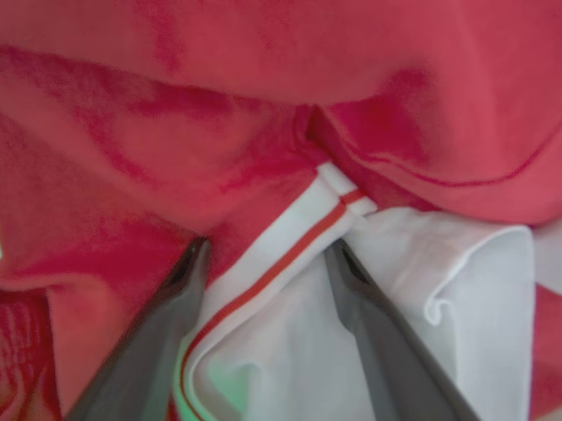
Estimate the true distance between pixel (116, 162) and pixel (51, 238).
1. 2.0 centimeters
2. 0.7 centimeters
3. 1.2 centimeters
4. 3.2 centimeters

4. 3.2 centimeters

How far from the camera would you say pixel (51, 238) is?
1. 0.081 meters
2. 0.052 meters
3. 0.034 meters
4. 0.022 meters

1. 0.081 meters

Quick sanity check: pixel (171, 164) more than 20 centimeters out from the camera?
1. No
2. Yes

1. No

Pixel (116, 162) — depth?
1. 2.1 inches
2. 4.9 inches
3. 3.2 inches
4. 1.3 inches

3. 3.2 inches

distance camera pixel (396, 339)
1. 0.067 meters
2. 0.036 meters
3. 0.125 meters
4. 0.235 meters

1. 0.067 meters

